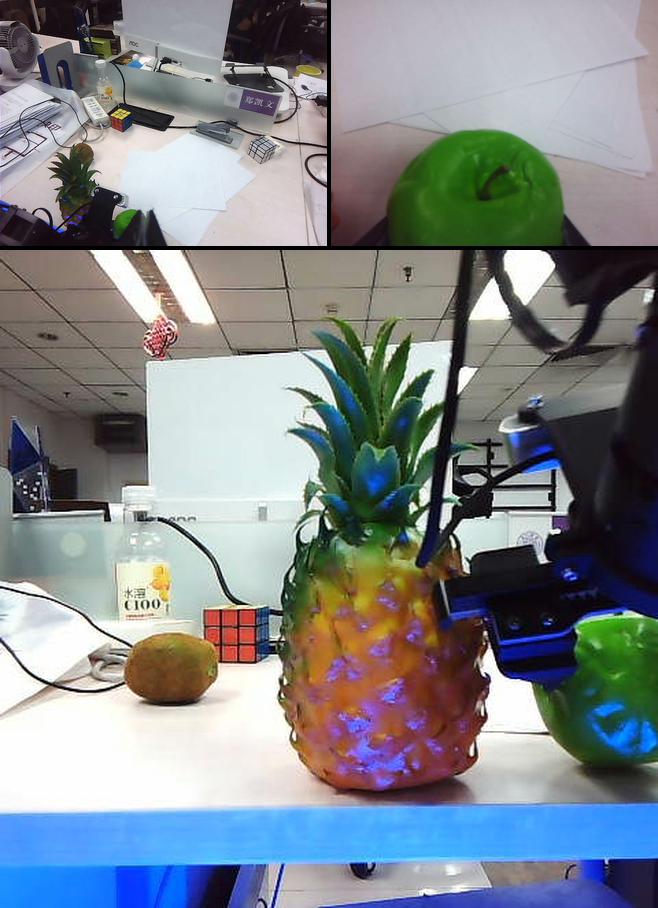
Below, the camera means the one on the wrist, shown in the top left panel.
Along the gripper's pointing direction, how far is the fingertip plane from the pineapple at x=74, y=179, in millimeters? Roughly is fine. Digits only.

264

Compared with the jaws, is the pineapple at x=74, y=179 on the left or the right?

left

